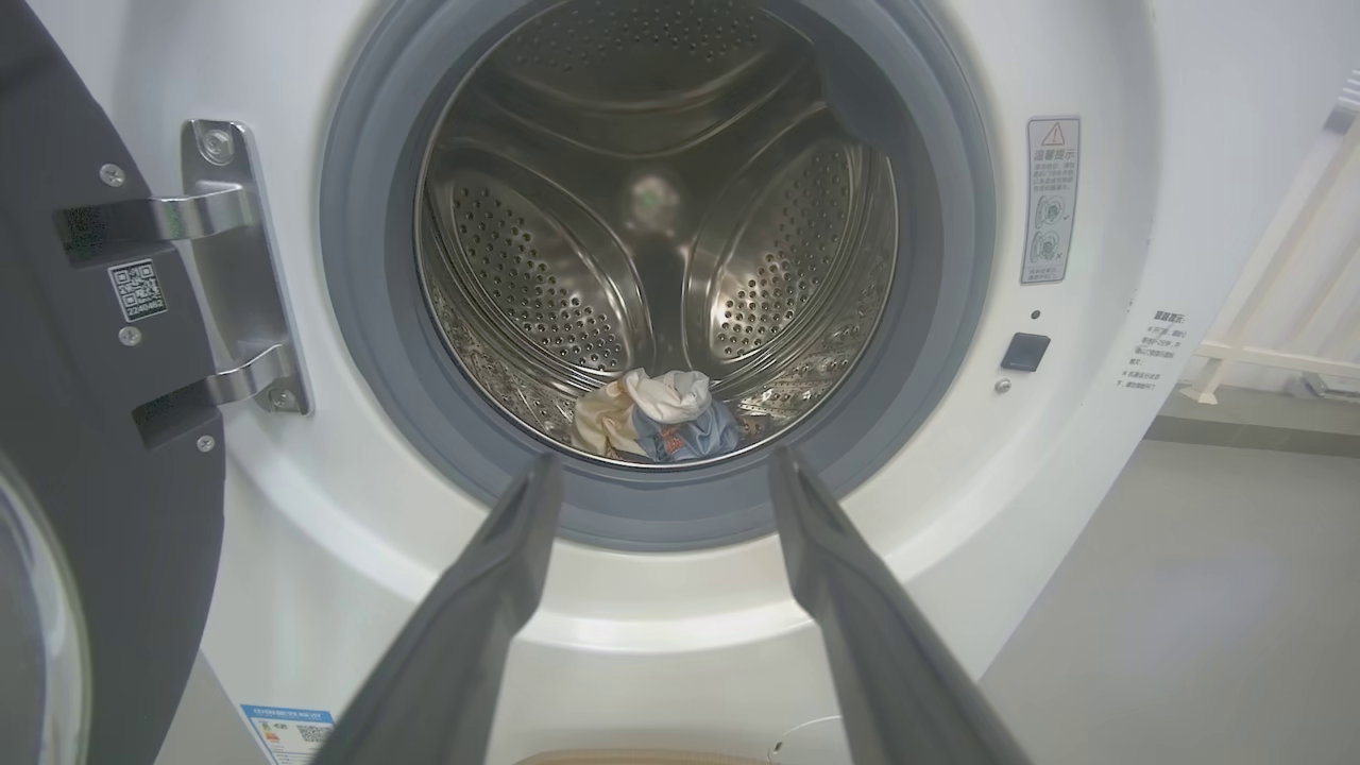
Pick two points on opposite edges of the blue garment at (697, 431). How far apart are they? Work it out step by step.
True size ≈ 8.4 cm
Edge pixels: (639, 436), (738, 428)
Size in the image = √((738 − 639)² + (436 − 428)²) = 99 px
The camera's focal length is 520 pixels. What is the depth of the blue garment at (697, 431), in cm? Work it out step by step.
Distance = focal length × true size ÷ size in the image = 520 × 8.4 ÷ 99 = 44.1 cm
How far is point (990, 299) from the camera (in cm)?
27.7
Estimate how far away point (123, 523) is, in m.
0.187
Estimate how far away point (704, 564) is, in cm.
35.9
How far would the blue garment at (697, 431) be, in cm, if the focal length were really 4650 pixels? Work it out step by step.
Distance = focal length × true size ÷ size in the image = 4650 × 8.4 ÷ 99 = 394.5 cm
